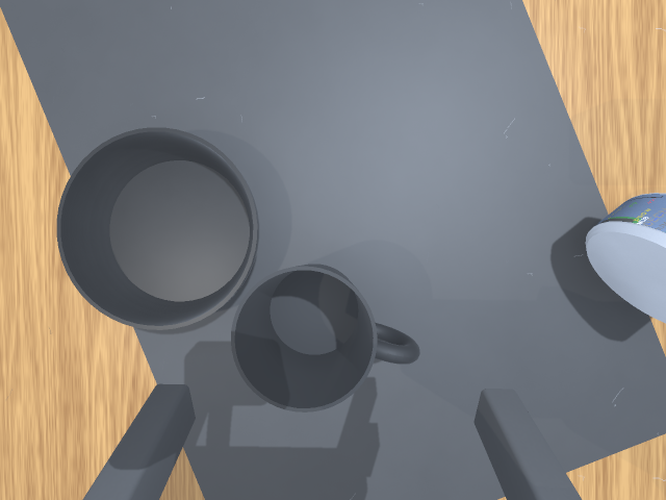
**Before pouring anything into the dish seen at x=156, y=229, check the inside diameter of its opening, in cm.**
around 12.3 centimetres

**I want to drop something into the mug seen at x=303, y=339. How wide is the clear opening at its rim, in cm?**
around 7.0 centimetres

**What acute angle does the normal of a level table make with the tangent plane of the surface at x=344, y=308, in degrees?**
around 90°

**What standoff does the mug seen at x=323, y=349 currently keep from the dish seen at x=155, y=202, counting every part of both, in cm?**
around 1.4 centimetres

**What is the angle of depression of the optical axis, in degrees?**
around 89°

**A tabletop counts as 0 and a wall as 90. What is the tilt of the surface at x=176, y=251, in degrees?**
around 0°

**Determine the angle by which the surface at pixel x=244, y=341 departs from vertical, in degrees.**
around 2°

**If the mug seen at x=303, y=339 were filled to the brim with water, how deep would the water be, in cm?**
around 7.4 centimetres

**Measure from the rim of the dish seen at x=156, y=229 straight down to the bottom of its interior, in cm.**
around 3.1 centimetres

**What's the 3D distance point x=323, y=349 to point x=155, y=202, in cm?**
around 16.1 centimetres

